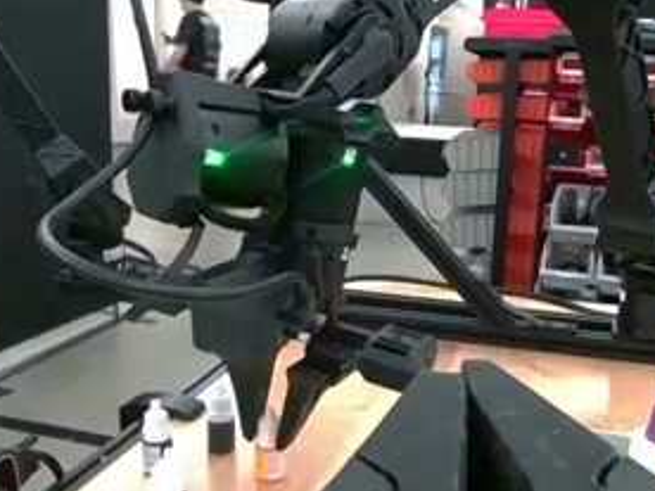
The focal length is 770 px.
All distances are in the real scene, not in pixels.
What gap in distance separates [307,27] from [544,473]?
1.221 feet

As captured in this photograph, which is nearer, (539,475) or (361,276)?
(539,475)

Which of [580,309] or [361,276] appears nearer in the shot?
[580,309]

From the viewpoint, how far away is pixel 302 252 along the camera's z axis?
43.1cm

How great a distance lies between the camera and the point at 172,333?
10.327 feet

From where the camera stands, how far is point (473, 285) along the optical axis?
0.744 m

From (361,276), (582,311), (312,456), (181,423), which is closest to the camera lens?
(312,456)

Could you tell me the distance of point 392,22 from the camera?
1.401 ft

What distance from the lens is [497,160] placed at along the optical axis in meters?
2.614

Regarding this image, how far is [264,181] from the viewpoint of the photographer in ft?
1.326

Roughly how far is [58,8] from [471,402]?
10.081 ft

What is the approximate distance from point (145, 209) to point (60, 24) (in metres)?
2.750

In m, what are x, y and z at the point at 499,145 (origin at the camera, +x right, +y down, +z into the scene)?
(0.583, -0.335, 2.578)

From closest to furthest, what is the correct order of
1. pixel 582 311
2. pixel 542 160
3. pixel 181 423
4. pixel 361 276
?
pixel 181 423, pixel 582 311, pixel 361 276, pixel 542 160

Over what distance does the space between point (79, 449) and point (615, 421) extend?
1.882 metres

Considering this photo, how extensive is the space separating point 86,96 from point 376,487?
3195 mm

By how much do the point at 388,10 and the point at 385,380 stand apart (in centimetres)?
20.4

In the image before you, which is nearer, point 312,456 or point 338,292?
point 338,292

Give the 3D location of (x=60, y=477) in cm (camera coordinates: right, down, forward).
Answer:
(-16.7, 14.7, 49.9)

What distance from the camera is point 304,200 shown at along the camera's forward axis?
16.83 inches

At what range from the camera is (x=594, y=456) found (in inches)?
2.89

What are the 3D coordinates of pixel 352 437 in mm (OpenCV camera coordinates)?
(19, 139, 557)

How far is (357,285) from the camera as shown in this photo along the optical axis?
87.7 cm
